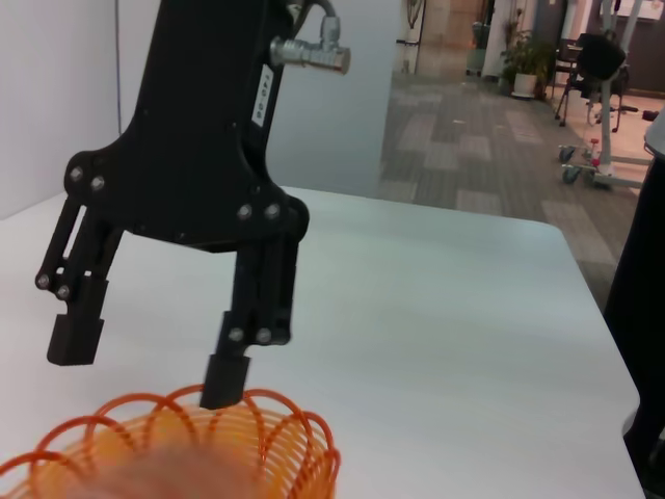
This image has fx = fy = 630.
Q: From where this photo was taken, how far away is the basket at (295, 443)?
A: I'd say 341 millimetres.
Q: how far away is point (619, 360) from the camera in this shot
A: The camera is 474 millimetres from point (619, 360).
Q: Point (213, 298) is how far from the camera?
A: Looks like 514 millimetres.
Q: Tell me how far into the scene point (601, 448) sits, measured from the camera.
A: 376 millimetres.
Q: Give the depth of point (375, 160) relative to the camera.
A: Approximately 928 millimetres.
